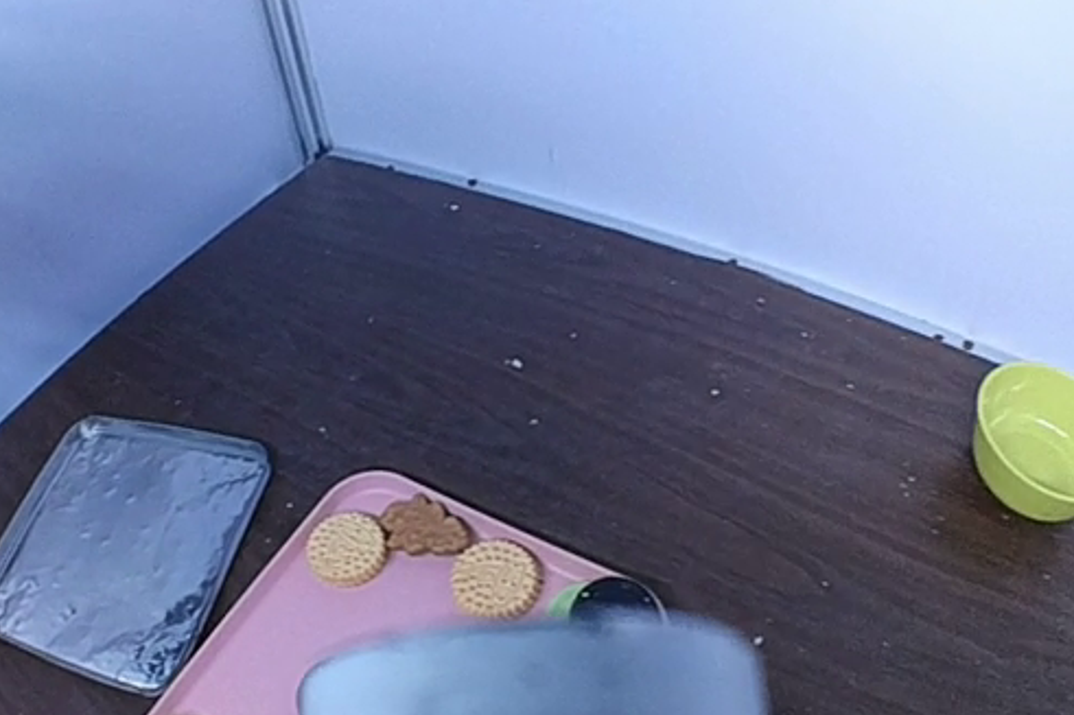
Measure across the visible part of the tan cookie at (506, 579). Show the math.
True span ≈ 4.8 cm
Edge pixels: (451, 579), (539, 579)
Apparent span = 539 − 451 = 88 px
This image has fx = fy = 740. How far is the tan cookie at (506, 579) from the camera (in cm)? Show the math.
Distance from the camera = focal length × true span / apparent span = 740 × 4.8 / 88 = 40.4 cm
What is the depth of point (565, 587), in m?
0.389
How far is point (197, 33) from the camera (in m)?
0.611
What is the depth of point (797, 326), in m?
0.526
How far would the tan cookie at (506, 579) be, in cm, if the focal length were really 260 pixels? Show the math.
Distance from the camera = focal length × true span / apparent span = 260 × 4.8 / 88 = 14.2 cm
